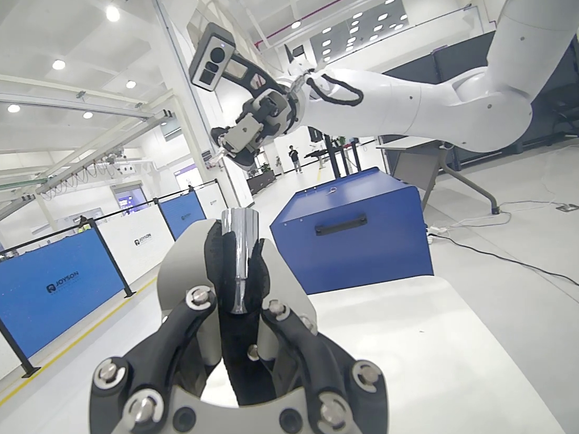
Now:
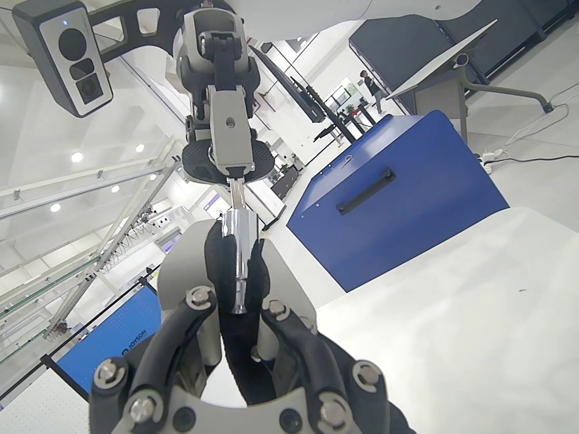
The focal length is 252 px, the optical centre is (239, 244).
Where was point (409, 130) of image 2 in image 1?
[389, 193]
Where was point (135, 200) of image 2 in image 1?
[108, 137]
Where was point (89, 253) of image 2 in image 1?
[36, 172]
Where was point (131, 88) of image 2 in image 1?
[148, 21]
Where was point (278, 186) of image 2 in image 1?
[253, 182]
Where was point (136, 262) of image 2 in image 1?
[82, 199]
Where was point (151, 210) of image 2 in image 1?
[121, 154]
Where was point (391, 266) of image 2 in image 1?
[335, 287]
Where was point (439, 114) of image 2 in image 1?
[414, 190]
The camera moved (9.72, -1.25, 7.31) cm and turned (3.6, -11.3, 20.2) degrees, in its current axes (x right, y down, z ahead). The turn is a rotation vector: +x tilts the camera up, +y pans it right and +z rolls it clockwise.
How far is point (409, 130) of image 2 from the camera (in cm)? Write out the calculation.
Match in image 1: (389, 193)
Lens distortion: too large to triangulate
Estimated depth ~ 49.7 cm
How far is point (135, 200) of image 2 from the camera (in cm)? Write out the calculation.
Match in image 1: (108, 137)
Lens distortion: small
With the camera's turn undone = (108, 137) rotated by (-3.6, 11.3, -20.2) degrees = (144, 201)
Shift in x = 144 - 135 = 9 px, too small to triangulate
Estimated depth ~ 643.7 cm
